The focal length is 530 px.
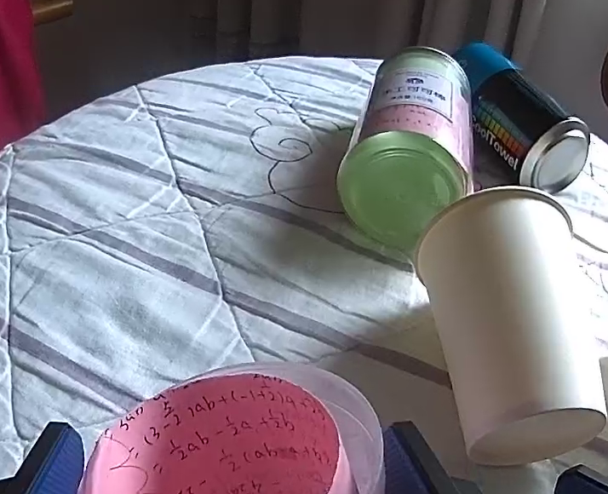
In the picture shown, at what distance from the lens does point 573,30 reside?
77.4 cm

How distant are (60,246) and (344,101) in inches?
9.45

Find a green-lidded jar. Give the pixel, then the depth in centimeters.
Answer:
[409, 151], 23.6 centimeters

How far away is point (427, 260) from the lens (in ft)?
0.686

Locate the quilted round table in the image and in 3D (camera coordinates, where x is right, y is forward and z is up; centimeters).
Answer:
(102, 278), at (-9.1, 22.6, -1.3)

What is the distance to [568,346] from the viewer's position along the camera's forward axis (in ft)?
0.520

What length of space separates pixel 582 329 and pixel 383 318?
9.0cm

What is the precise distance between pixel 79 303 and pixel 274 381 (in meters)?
0.125

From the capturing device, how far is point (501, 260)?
0.179 meters

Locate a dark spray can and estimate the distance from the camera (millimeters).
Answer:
(529, 125), 305 millimeters

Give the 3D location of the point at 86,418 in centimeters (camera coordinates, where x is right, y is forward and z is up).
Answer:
(-7.9, 17.3, -6.2)

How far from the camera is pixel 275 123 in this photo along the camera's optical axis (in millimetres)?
352

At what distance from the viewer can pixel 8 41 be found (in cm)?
79.4

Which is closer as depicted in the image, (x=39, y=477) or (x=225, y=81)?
(x=39, y=477)

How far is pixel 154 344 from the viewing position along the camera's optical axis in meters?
0.203

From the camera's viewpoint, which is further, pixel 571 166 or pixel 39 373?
pixel 571 166

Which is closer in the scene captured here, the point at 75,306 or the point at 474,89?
the point at 75,306

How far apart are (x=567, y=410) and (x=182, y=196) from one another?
21.7cm

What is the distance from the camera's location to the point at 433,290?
0.668ft

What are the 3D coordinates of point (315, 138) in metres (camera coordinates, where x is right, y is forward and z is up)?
(0.009, 0.342, 0.071)
